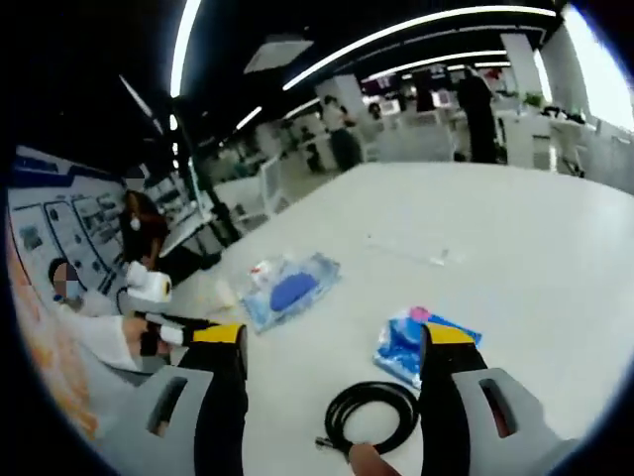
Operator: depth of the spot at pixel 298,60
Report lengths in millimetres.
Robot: 3180
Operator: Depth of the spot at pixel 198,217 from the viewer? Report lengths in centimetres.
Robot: 79.6
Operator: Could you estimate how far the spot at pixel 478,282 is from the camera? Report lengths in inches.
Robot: 11.4
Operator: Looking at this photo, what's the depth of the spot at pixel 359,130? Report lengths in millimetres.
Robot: 2655
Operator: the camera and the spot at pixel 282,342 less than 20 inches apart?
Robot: Yes
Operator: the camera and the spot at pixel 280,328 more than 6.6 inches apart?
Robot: Yes
